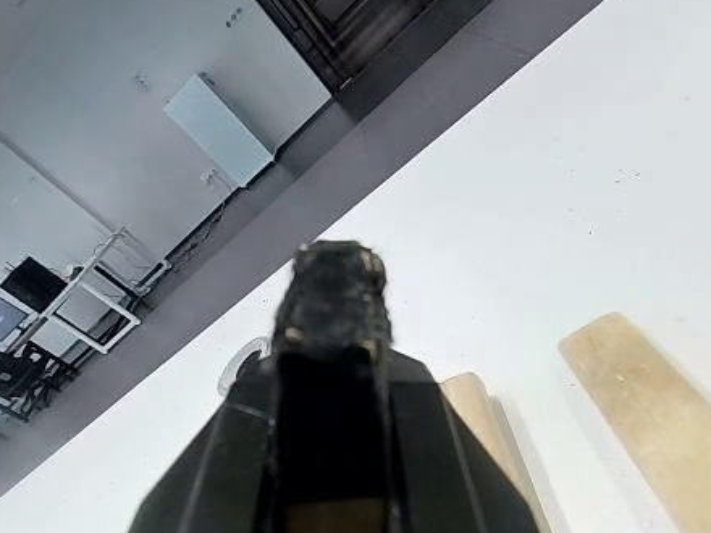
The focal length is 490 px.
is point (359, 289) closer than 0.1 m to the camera yes
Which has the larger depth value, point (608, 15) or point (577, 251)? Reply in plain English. Point (608, 15), by depth.
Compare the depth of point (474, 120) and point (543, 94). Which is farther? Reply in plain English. Point (474, 120) is further away.
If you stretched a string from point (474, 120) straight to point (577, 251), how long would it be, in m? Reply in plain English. 0.22 m
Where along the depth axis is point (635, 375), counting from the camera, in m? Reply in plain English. Around 0.14 m.
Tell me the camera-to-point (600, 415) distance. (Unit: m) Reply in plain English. The depth is 0.15 m.
